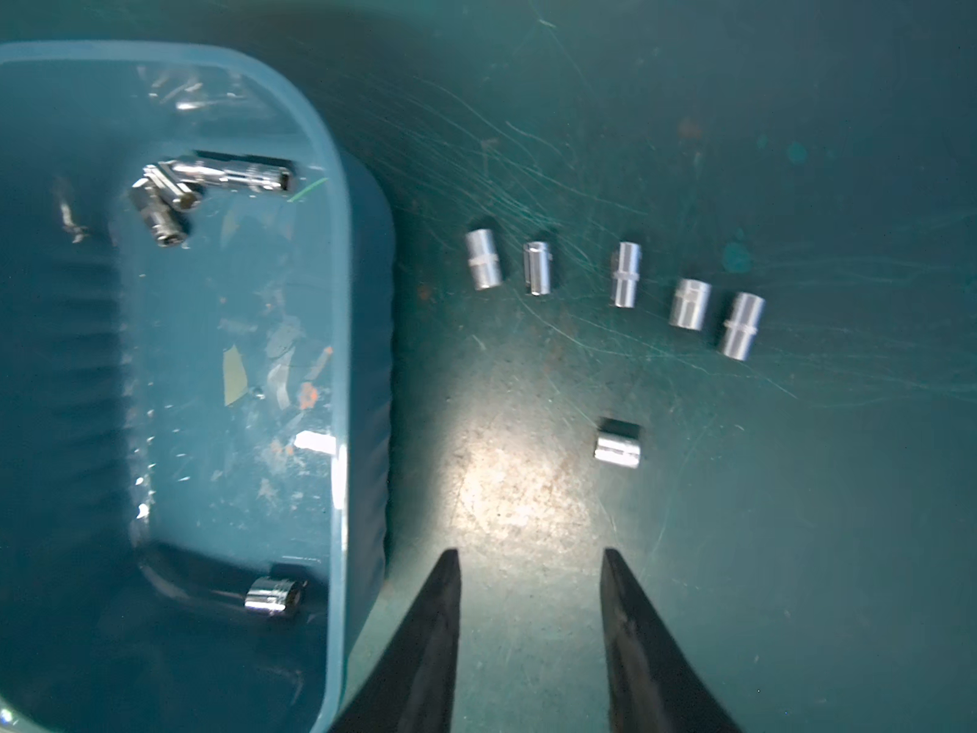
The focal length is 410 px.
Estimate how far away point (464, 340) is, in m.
0.193
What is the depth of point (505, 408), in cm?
19.5
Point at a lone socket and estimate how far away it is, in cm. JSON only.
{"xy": [273, 595], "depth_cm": 20.7}
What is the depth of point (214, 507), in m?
0.216
